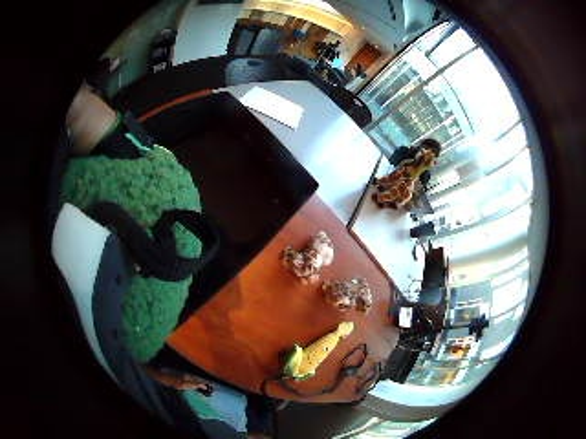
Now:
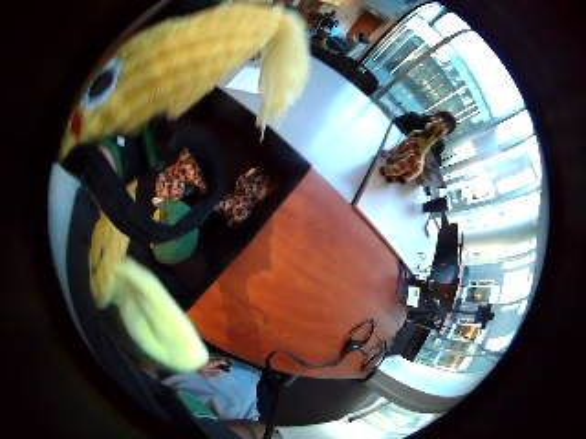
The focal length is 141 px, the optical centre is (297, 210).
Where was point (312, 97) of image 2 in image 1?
[313, 126]
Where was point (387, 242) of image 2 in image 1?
[379, 265]
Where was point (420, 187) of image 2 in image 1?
[407, 214]
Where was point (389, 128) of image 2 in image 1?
[379, 159]
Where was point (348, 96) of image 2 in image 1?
[345, 127]
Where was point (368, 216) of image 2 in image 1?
[362, 240]
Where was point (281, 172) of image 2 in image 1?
[288, 191]
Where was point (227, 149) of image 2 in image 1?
[234, 162]
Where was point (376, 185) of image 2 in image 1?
[368, 211]
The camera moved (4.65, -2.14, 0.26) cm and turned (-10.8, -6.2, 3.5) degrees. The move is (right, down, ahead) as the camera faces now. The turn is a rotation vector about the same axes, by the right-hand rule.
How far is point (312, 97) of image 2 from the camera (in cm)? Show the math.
Same point in image 1: (313, 126)
Lens distortion: too large to triangulate
Depth: about 50.9 cm
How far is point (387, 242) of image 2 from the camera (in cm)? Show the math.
Same point in image 1: (379, 265)
Lens distortion: too large to triangulate
Depth: about 51.5 cm
